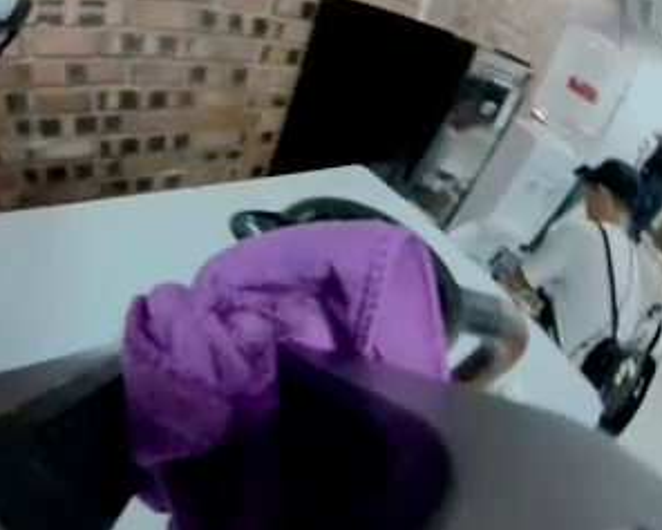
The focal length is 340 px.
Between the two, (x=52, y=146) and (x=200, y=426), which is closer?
(x=200, y=426)

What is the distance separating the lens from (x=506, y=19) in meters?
1.303

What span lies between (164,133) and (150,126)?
0.039 m

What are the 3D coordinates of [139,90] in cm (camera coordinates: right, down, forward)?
(-37.3, -35.0, 54.5)

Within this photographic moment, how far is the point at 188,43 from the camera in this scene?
21.29 inches

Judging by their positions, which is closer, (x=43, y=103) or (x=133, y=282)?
(x=133, y=282)

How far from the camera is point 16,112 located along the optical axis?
39.8 cm

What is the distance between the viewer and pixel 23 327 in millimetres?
225

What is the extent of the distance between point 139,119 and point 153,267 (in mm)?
460

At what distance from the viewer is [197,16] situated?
511 mm

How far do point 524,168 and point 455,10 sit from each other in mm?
667

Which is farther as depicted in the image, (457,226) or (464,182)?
(457,226)

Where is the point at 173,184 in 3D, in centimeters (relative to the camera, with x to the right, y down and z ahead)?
(-40.5, -20.3, 80.0)

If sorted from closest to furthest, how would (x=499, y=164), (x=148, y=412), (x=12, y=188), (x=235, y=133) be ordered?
(x=148, y=412) < (x=12, y=188) < (x=235, y=133) < (x=499, y=164)

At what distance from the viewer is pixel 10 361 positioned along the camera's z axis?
0.667 ft

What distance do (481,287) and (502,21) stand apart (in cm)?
139.1

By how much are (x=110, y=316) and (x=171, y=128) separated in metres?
0.555

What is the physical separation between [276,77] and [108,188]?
1.673 feet

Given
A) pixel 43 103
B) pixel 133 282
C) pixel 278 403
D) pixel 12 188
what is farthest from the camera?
pixel 12 188

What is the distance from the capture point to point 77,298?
0.270 metres

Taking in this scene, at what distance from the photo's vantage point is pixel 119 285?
11.92 inches

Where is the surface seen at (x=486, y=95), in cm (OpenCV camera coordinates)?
(32.1, -30.7, 62.3)

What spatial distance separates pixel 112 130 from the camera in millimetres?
570
